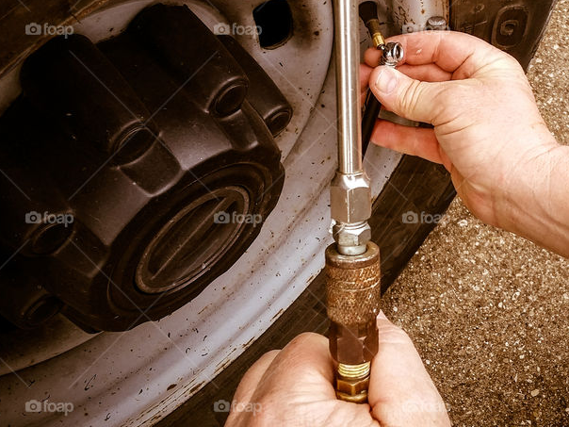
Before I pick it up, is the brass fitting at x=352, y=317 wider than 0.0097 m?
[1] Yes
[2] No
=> [1] Yes
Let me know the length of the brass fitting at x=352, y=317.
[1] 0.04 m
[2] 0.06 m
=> [2] 0.06 m
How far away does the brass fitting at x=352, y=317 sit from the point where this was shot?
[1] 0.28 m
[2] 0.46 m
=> [2] 0.46 m
